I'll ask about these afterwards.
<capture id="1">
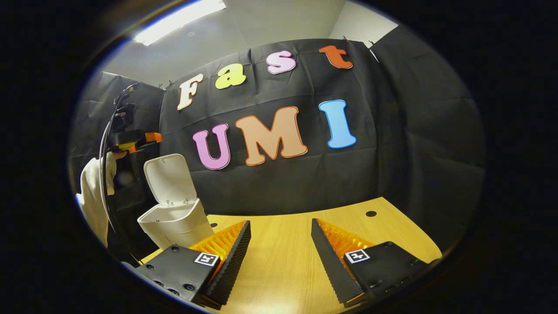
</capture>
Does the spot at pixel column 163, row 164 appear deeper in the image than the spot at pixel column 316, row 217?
No.
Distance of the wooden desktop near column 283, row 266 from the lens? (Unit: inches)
13in.
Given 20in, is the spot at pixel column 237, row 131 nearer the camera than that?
No.
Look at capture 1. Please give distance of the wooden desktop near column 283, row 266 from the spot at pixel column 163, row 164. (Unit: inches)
20in.
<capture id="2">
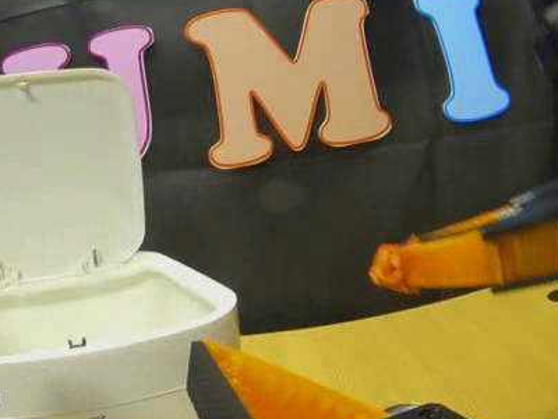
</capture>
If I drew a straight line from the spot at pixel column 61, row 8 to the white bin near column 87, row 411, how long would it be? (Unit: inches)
29in.
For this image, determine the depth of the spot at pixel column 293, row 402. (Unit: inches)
5in.
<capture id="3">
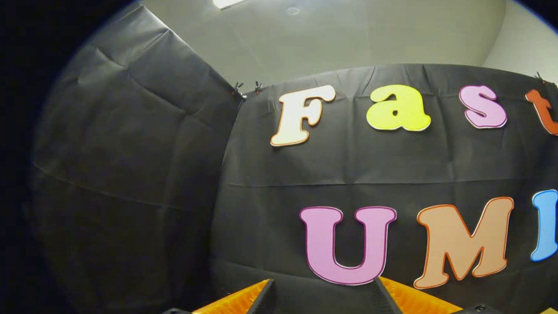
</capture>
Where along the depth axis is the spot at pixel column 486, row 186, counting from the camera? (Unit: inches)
12in.
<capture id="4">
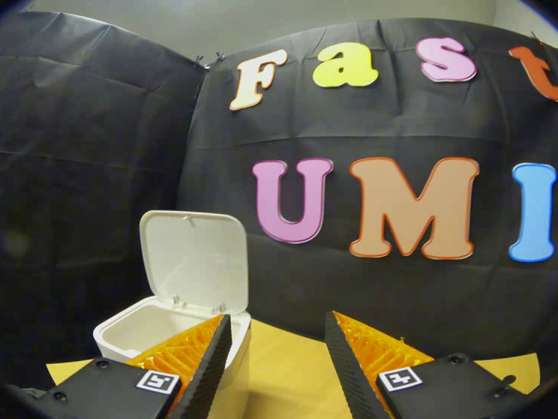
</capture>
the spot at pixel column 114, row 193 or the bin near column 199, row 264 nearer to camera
The bin near column 199, row 264.
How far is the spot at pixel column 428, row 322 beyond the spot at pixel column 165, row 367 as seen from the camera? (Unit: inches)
16in.
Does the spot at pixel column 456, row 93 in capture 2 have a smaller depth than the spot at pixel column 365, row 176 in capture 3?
No.
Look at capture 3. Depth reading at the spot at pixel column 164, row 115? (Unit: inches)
23in.
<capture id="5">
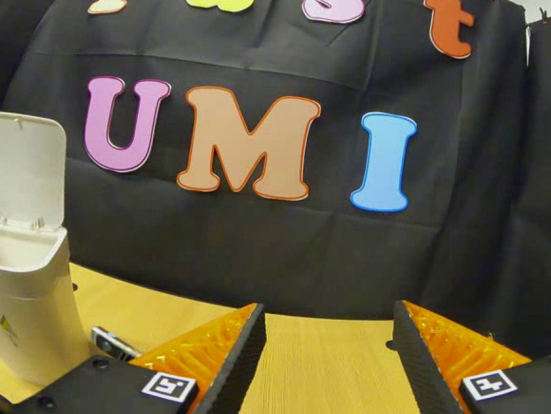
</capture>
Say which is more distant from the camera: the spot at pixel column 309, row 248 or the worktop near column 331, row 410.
The spot at pixel column 309, row 248.
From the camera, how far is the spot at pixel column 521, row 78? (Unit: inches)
27in.
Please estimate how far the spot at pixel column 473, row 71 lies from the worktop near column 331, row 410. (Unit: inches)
41in.
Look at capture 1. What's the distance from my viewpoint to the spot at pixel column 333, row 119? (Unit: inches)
25in.
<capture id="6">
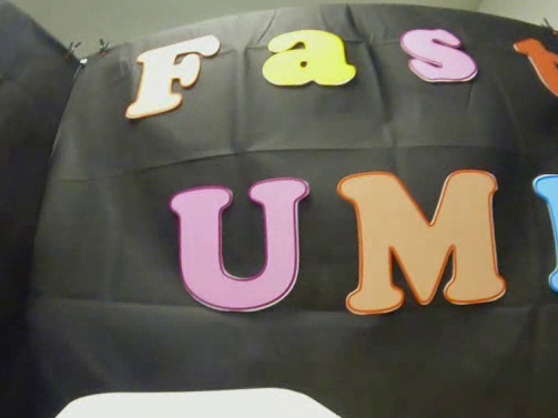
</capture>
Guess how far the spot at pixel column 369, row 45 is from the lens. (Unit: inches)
31in.
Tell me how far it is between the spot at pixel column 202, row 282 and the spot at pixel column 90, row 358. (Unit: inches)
14in.
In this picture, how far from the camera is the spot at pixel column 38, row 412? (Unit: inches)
24in.
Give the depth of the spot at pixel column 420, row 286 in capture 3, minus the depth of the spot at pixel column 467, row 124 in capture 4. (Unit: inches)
-7in.
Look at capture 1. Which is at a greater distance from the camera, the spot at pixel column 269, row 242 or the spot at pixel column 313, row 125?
The spot at pixel column 313, row 125.
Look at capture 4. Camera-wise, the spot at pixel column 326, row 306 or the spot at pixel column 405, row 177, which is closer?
The spot at pixel column 405, row 177.
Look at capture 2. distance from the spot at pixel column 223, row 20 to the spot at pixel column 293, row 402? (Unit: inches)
27in.
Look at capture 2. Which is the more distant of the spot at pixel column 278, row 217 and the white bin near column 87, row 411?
The spot at pixel column 278, row 217.
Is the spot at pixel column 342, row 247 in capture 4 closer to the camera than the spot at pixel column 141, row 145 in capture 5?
Yes.
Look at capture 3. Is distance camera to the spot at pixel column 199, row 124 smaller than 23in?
No.
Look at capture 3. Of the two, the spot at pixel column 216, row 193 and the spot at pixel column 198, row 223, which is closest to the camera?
The spot at pixel column 198, row 223.
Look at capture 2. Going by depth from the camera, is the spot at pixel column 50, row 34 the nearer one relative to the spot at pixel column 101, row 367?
No.
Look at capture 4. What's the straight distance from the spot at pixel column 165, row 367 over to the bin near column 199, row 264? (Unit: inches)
11in.
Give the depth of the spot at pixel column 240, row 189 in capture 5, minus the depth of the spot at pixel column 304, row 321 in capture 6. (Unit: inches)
6in.
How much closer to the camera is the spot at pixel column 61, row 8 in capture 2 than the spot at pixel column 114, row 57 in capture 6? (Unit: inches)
13in.
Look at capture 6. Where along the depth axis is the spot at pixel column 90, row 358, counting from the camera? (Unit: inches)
26in.
